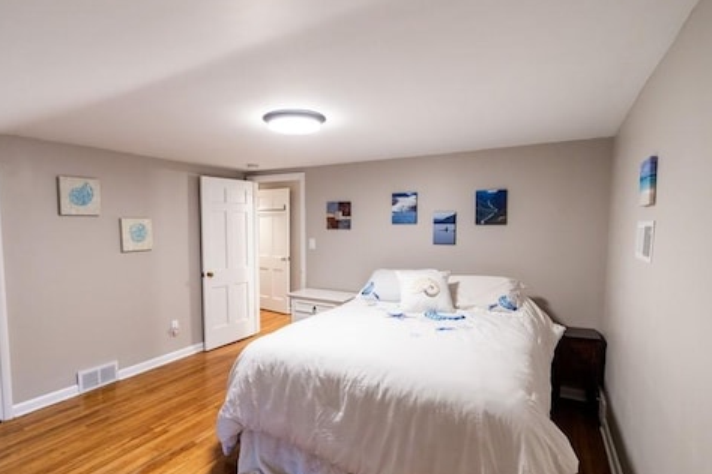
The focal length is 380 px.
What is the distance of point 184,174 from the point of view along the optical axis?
12.9 ft

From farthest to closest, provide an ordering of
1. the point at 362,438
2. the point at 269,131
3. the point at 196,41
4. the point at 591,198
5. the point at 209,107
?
the point at 591,198, the point at 269,131, the point at 209,107, the point at 362,438, the point at 196,41

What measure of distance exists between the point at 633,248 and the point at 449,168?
5.99ft

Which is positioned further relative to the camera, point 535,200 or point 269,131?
point 535,200

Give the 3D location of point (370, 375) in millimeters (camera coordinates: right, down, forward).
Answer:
(61, 681, 1817)

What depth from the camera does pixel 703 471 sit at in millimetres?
1065

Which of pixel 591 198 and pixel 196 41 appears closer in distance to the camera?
pixel 196 41

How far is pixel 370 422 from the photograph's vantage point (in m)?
1.75

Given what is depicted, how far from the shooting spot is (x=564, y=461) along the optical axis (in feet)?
5.10

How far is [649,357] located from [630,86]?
1.32 meters

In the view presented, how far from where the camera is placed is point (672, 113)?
5.04 feet

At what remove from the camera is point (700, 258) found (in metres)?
1.20

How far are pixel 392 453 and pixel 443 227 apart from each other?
2432 millimetres

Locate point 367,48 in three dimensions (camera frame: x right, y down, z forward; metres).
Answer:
(0.04, -0.72, 1.49)

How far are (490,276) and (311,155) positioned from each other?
2025 millimetres

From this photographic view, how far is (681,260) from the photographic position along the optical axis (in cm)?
137

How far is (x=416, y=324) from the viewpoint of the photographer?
8.63ft

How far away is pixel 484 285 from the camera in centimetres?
325

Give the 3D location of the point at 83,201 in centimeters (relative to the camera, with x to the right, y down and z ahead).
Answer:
(-233, -29, 307)

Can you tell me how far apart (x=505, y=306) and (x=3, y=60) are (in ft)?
10.4

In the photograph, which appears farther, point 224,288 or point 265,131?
point 224,288

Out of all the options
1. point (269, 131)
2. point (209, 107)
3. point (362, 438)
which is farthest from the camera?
point (269, 131)

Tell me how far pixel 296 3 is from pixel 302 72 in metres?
0.55
